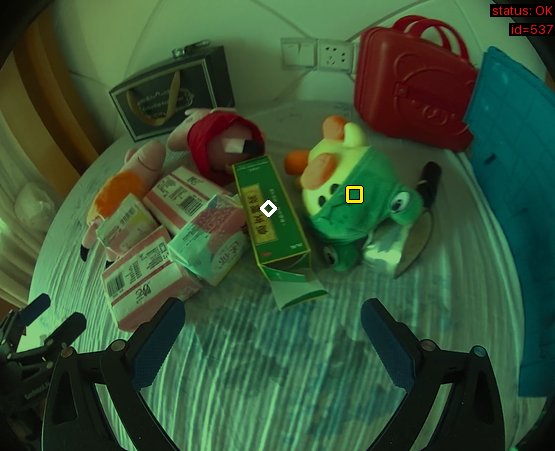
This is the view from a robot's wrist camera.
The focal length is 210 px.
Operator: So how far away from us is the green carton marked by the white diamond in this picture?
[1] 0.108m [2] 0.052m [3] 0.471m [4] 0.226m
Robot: 4
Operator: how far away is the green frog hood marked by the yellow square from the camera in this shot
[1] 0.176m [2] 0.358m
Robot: 1
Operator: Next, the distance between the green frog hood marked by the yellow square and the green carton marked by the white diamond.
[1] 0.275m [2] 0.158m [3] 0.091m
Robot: 3
